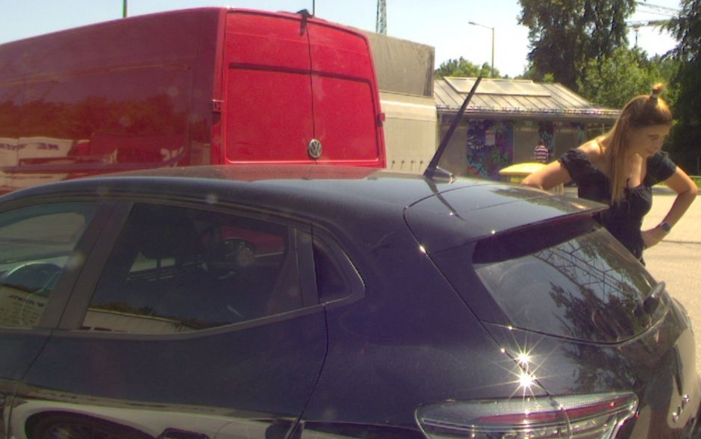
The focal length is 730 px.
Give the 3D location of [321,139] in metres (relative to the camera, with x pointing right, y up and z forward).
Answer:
(-0.21, 0.59, 5.61)

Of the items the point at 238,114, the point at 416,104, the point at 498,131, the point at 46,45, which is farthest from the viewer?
the point at 498,131

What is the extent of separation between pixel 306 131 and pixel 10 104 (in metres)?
3.04

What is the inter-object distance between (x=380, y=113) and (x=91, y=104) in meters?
2.28

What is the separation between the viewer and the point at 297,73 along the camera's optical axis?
17.8 feet

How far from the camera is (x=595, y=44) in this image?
60.0m

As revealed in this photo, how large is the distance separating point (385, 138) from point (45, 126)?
2.82 m

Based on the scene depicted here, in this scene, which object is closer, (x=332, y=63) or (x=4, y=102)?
(x=332, y=63)

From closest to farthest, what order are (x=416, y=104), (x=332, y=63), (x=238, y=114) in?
(x=238, y=114)
(x=332, y=63)
(x=416, y=104)

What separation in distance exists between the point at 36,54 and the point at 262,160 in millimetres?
2691

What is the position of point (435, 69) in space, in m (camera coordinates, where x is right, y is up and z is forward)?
(1.12, 1.88, 9.46)

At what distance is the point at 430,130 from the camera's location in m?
9.32

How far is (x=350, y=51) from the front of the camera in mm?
5915

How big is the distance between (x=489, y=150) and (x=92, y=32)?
2427 cm

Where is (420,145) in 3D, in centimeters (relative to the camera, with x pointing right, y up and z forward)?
(90, 89, 922)

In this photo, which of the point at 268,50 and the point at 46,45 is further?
the point at 46,45

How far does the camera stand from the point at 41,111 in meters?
6.46

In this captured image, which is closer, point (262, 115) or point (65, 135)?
point (262, 115)

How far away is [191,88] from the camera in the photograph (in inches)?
202

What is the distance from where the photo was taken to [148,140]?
17.7ft

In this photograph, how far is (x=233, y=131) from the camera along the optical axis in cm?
508

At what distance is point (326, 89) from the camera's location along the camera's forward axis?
18.6 ft

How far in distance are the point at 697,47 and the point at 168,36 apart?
5485 cm
